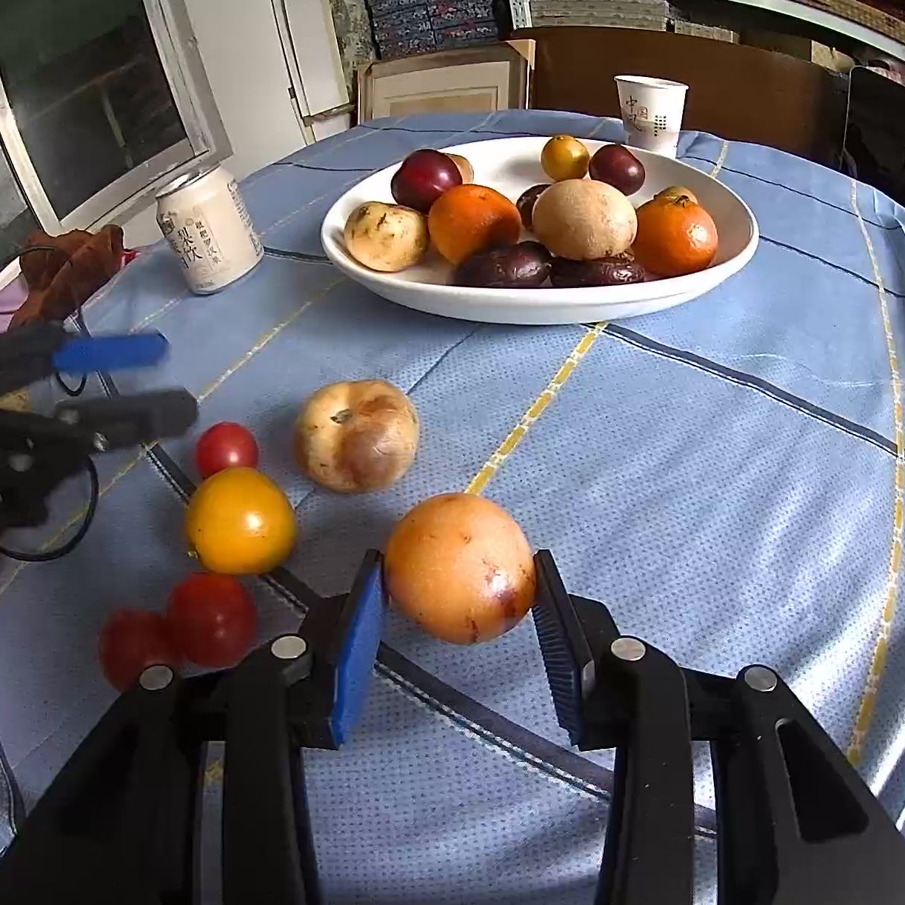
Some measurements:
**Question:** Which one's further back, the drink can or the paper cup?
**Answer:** The paper cup.

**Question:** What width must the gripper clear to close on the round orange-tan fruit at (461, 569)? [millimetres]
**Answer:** 40 mm.

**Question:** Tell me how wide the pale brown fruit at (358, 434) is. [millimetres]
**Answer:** 43 mm.

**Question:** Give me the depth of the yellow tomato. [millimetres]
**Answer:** 126 mm.

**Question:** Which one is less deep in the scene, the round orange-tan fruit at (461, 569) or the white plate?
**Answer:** The round orange-tan fruit.

